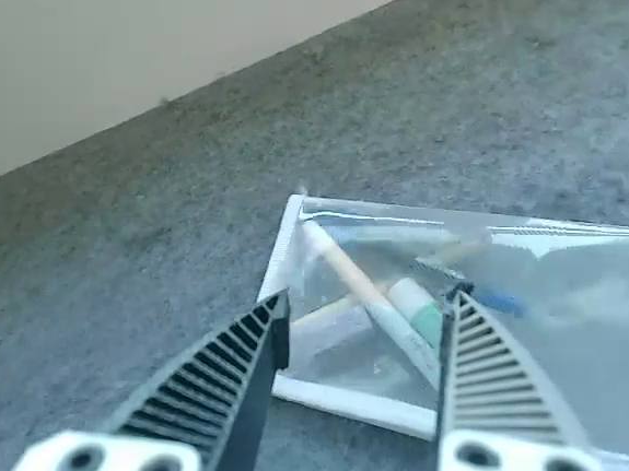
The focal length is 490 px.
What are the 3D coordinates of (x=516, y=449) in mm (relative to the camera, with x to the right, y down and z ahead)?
(30, 32, 75)

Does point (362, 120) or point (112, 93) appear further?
point (112, 93)

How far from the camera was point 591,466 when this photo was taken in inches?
2.83

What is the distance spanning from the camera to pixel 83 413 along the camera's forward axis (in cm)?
29.7

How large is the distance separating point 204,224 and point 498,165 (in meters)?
0.21

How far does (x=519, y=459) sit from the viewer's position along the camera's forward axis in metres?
0.07

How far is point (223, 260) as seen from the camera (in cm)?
34.3

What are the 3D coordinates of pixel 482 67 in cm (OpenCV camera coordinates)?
(13.5, -13.5, 39.9)

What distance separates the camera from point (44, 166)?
47.3cm

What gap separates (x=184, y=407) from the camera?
0.300 ft

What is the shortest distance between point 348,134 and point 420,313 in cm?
17.8

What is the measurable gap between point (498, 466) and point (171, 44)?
47.2 cm

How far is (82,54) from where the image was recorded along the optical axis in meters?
0.45

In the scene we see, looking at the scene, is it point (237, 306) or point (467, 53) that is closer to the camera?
point (237, 306)

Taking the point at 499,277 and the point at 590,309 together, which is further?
the point at 499,277

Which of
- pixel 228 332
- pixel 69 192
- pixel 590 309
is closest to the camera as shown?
pixel 228 332

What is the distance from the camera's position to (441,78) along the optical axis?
0.41 metres

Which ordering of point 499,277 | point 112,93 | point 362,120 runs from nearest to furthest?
point 499,277 → point 362,120 → point 112,93

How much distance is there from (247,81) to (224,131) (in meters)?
0.07

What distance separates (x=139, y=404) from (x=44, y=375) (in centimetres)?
27.9

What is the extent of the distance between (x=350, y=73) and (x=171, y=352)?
11.14 inches

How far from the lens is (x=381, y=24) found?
18.82 inches

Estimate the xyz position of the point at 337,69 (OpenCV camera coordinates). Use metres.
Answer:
(0.021, -0.152, 0.450)
